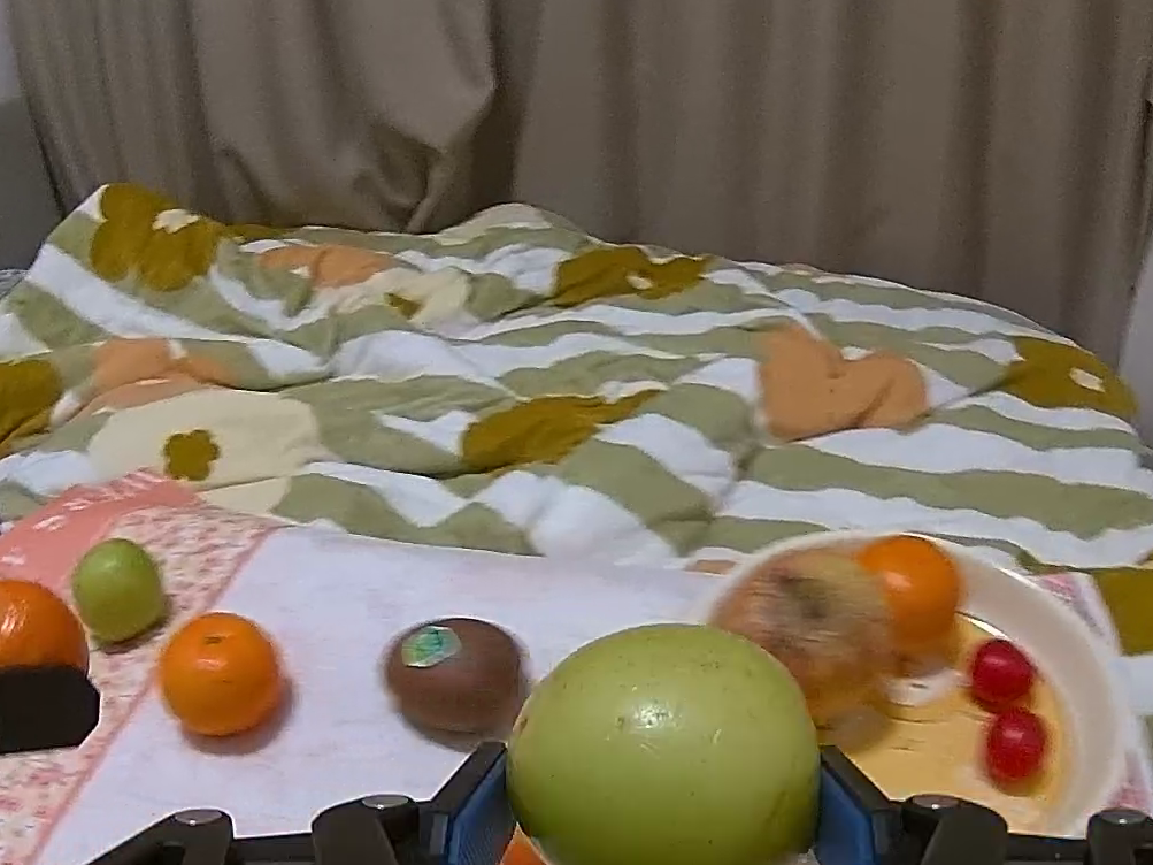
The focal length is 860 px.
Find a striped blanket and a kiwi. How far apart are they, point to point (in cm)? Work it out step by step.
Striped blanket: pixel (597, 427), depth ≈ 85.2 cm
Kiwi: pixel (455, 674), depth ≈ 34.0 cm
Gap across the image ≈ 17.9 cm
Depth gap = 85.2 − 34.0 = 51.2 cm
Total distance = √(gap across the image² + depth gap²) = √(17.9² + 51.2²) = 54.2 cm
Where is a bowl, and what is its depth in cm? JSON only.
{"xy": [1097, 709], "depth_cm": 34.6}
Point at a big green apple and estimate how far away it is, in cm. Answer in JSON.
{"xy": [666, 786], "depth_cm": 11.4}
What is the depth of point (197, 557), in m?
0.44
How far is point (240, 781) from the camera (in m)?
0.33
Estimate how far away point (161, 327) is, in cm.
99.5
